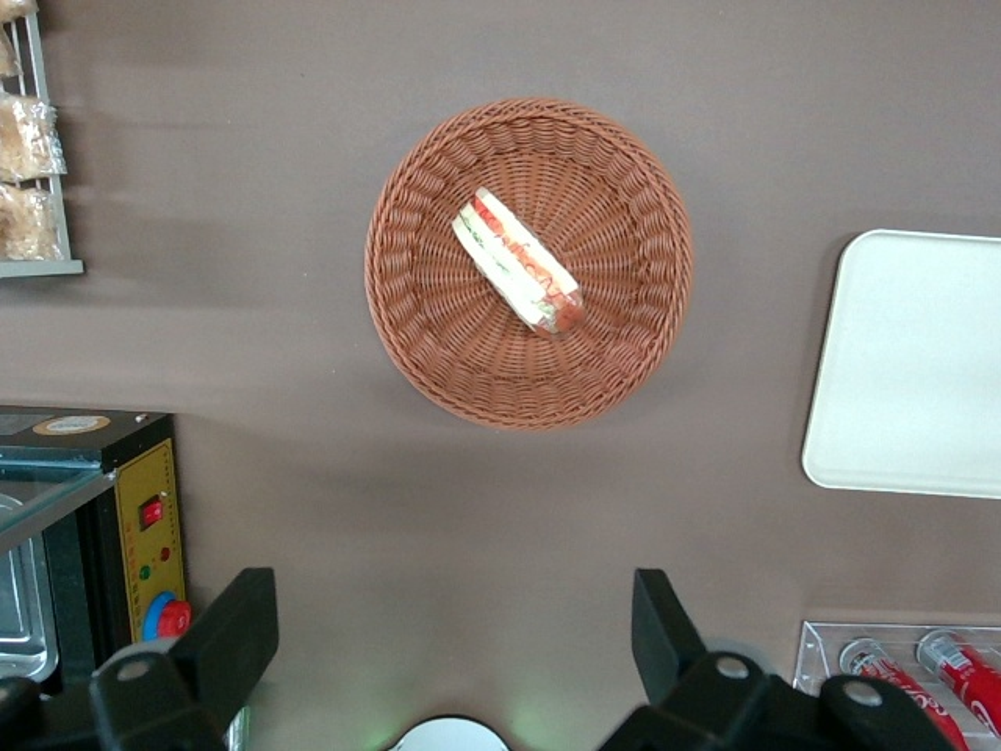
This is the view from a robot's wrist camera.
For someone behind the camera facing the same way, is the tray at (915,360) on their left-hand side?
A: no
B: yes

A

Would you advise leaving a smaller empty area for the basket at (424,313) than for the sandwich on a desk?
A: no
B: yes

A

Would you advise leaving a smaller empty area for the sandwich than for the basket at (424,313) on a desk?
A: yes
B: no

A

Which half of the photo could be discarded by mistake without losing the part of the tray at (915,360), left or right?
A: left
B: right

A

